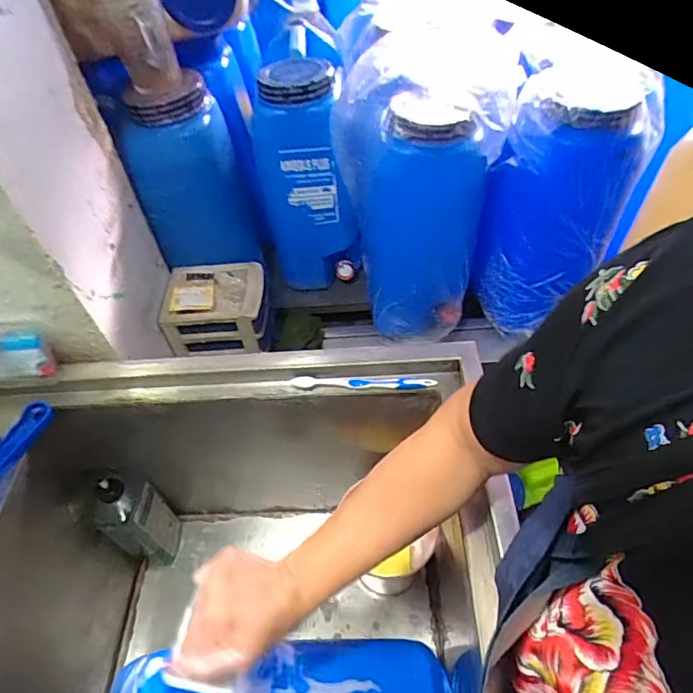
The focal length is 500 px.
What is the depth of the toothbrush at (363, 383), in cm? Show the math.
Edges: (289, 383), (437, 383)
Actual size across the line of sight ≈ 18.6 cm
Apparent size = 437 - 289 = 148 px
Depth = focal length · actual size / apparent size = 500 · 18.6 / 148 = 62.8 cm
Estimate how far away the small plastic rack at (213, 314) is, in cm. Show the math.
Edges: (160, 310), (269, 310)
Actual size across the line of sight ≈ 19.2 cm
Apparent size = 269 - 160 = 109 px
Depth = focal length · actual size / apparent size = 500 · 19.2 / 109 = 88.1 cm
